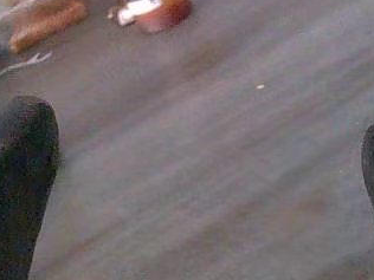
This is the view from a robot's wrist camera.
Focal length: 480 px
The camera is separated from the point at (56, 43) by 45 centimeters.
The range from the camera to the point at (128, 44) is 39 centimeters.
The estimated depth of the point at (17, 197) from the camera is 8 centimeters.
